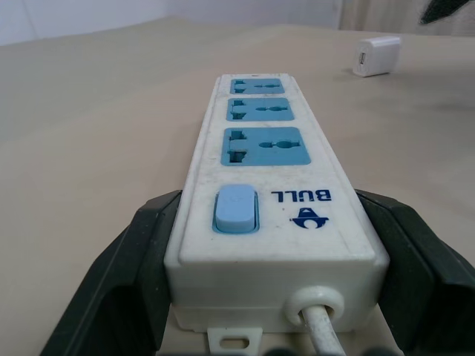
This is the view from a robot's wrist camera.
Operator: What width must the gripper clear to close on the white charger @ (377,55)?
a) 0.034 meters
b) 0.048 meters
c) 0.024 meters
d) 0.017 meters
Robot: b) 0.048 meters
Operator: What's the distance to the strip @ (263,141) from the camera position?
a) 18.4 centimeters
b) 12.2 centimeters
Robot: b) 12.2 centimeters
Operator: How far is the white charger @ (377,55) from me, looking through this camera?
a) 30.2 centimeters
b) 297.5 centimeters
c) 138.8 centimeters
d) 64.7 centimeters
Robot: a) 30.2 centimeters
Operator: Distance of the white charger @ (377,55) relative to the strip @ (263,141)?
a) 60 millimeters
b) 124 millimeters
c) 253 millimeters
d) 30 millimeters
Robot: c) 253 millimeters
